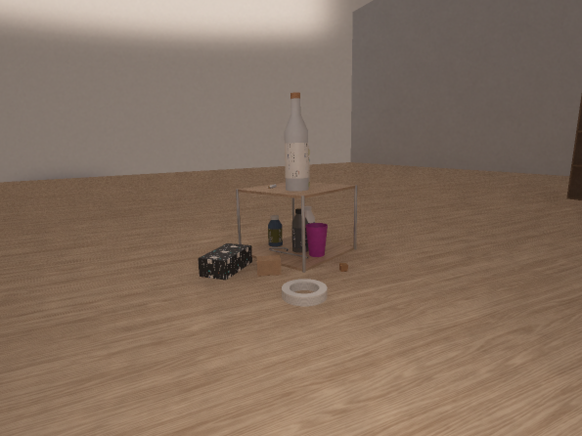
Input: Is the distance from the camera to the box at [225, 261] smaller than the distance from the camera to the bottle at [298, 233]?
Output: Yes
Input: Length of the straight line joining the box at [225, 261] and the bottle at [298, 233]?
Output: 30.8 centimetres
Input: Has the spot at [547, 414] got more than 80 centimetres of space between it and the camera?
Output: No
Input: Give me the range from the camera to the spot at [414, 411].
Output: 51.6 centimetres
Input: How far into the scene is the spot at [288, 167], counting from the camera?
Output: 112.9 centimetres
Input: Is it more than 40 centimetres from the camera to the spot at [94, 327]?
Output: Yes
